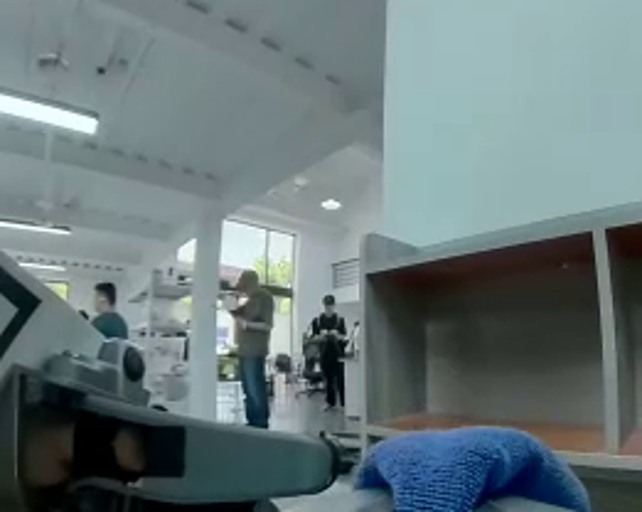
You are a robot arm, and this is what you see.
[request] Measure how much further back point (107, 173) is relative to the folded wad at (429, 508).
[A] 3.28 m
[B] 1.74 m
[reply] [A]
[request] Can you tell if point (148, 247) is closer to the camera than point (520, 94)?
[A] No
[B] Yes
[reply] [A]
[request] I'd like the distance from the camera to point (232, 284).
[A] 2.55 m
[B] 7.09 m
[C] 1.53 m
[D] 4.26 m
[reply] [D]
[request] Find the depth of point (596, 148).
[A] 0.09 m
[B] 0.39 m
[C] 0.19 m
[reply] [B]
